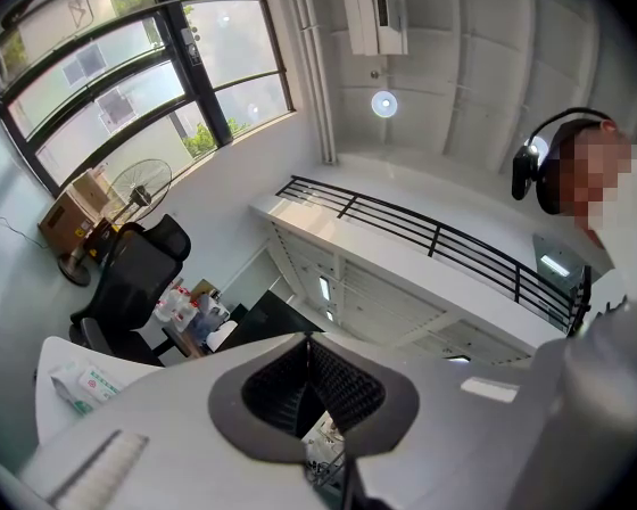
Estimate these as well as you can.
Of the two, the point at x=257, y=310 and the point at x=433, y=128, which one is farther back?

The point at x=433, y=128.

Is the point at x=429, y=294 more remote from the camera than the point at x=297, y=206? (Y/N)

N.

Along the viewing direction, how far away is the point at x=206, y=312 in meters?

2.64m.

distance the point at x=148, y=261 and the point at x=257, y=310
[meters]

0.73m.

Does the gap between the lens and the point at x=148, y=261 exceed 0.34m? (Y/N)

Y.

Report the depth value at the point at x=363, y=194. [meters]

3.16m.

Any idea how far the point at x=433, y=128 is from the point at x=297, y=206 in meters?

3.55m.

